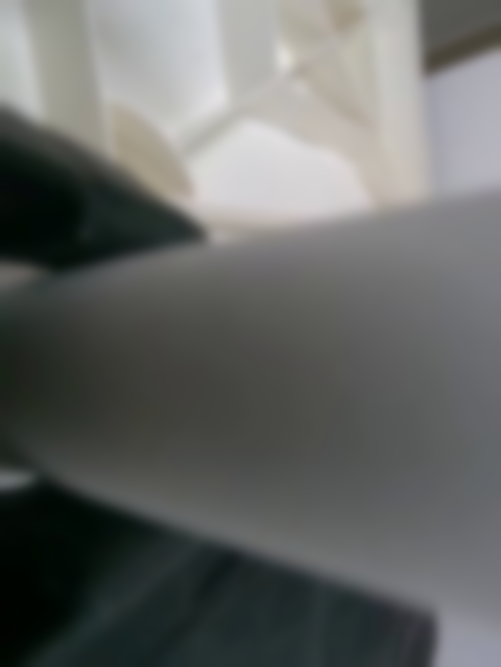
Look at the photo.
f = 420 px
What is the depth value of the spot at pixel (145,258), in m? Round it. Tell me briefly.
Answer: From the lens, the spot at pixel (145,258) is about 0.06 m away.
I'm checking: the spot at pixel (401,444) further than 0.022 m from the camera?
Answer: yes
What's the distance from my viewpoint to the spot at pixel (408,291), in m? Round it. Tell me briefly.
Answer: The range from the camera to the spot at pixel (408,291) is 0.05 m.
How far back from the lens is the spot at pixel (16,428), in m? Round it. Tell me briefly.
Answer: The distance from the camera to the spot at pixel (16,428) is 0.06 m.
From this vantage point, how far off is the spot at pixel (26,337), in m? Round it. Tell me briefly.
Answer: The spot at pixel (26,337) lies at roughly 0.06 m from the camera.
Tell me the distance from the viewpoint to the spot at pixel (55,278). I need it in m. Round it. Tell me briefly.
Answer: The camera is separated from the spot at pixel (55,278) by 0.06 m.
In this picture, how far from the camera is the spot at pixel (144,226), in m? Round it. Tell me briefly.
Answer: Along the camera's viewing axis, the spot at pixel (144,226) is 0.06 m out.
